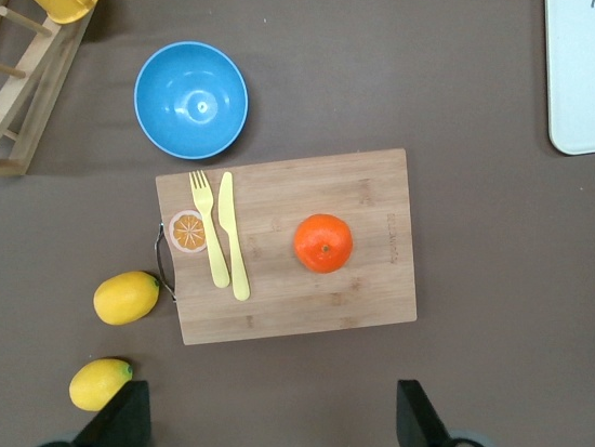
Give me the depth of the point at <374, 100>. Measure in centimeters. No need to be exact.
The depth is 55 cm.
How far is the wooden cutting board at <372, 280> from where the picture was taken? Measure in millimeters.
Maybe 574 mm.
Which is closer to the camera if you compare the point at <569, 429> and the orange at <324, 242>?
It looks like the orange at <324, 242> is nearer.
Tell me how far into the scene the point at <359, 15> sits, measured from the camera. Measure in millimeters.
It's roughly 537 mm from the lens.
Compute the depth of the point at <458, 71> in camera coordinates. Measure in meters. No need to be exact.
Approximately 0.55 m.
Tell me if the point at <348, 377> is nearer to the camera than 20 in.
No
